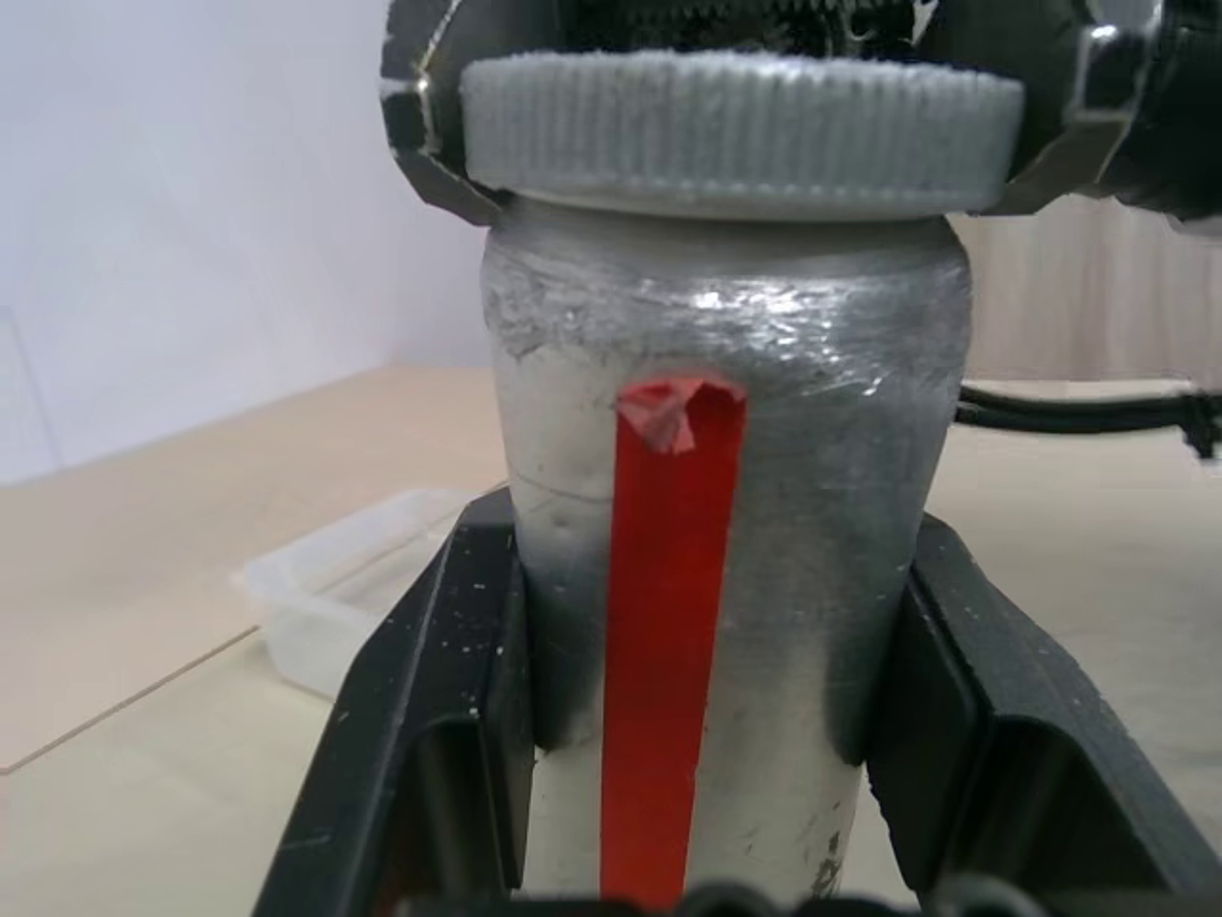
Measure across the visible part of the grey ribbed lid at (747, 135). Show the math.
Actual size ≈ 4.3 cm
Endpoints: (467, 125), (1012, 146)
Size in the image = sqrt((1012 - 467)^2 + (146 - 125)^2) = 545 px
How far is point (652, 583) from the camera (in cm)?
6.2
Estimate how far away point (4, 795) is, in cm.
24.3
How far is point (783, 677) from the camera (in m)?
0.07
